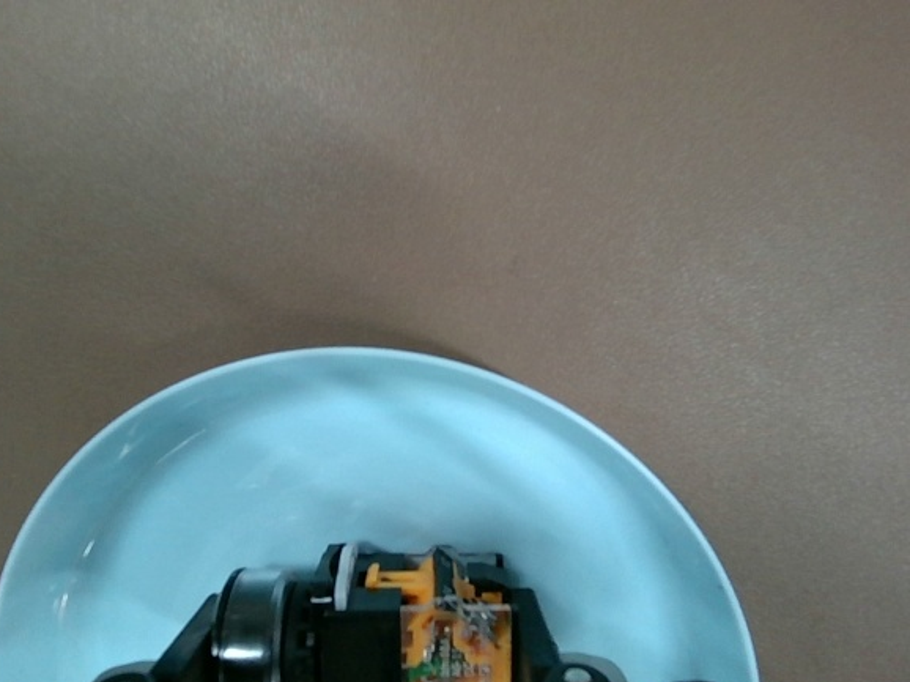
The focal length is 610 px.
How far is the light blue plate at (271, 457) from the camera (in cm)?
13.9
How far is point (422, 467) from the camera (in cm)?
14.9
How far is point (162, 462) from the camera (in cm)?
15.1
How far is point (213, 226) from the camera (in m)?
0.145
